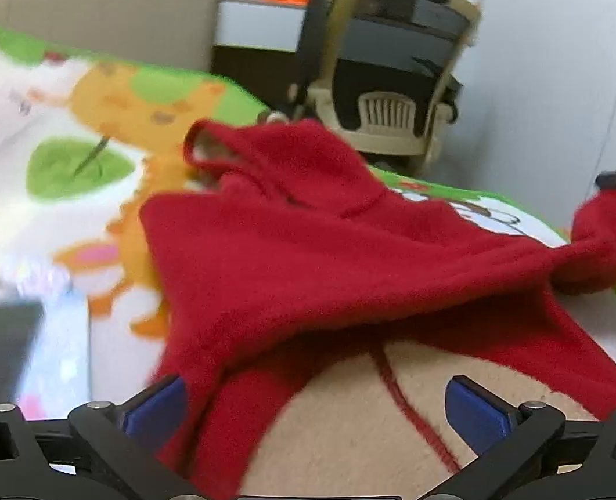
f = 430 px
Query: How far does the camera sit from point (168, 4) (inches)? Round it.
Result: 45in
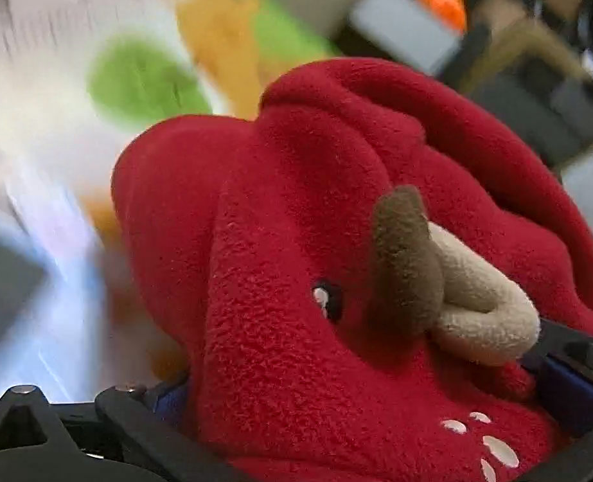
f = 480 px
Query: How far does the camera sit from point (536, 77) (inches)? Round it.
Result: 37in
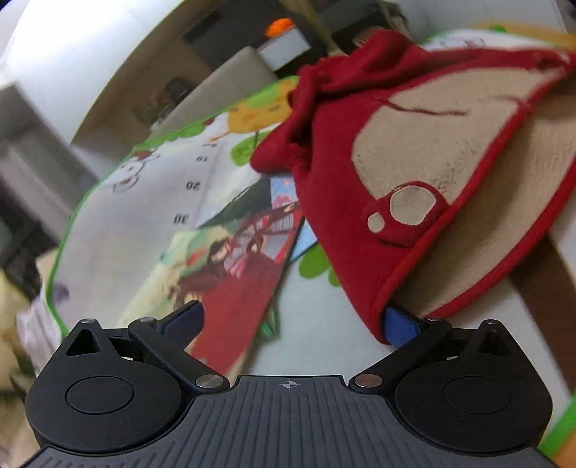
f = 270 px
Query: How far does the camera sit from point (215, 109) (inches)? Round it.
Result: 55in
